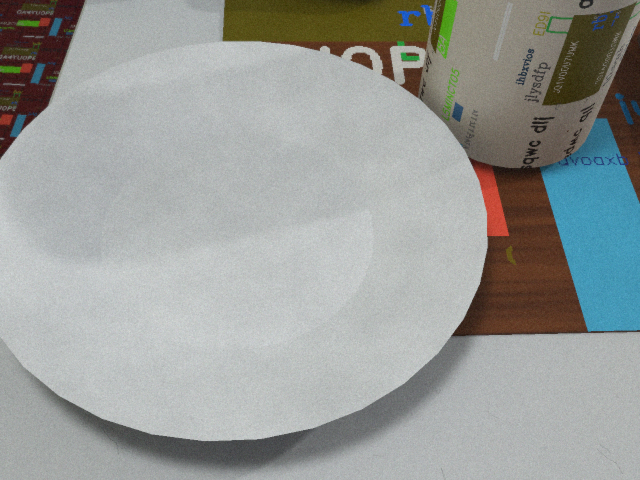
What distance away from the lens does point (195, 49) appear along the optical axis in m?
0.31

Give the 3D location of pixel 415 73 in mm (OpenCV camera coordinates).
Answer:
(43, -74, 341)

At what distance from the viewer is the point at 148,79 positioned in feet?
1.01

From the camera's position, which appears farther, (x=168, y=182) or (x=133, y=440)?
(x=168, y=182)

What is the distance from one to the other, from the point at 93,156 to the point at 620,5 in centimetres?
19.3

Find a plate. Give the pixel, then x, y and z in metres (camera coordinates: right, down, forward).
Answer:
(235, 240), at (-0.031, 0.000, 0.276)

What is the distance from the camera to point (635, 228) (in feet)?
0.95

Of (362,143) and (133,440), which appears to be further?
(362,143)

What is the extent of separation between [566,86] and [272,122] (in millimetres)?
114

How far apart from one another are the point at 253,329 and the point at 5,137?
1509mm

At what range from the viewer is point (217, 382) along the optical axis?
234 mm

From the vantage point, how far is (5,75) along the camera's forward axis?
67.52 inches

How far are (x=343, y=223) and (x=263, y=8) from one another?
13.9 cm

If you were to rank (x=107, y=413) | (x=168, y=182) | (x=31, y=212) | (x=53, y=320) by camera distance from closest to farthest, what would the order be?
(x=107, y=413), (x=53, y=320), (x=31, y=212), (x=168, y=182)

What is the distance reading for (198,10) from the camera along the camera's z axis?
365mm

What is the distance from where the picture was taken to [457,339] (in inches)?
10.25

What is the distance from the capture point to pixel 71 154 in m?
0.29

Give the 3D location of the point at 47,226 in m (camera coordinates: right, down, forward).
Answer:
(-0.095, -0.005, 0.267)
